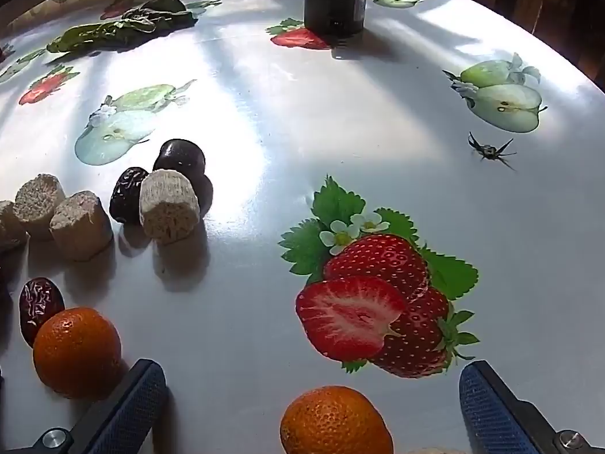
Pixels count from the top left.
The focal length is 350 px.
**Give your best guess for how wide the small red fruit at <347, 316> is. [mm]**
~38 mm

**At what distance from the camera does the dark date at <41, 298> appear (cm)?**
~10.8 cm

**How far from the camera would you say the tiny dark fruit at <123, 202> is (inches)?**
~5.4 in

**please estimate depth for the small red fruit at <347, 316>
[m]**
~0.124 m

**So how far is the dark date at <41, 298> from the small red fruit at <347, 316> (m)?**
~0.120 m

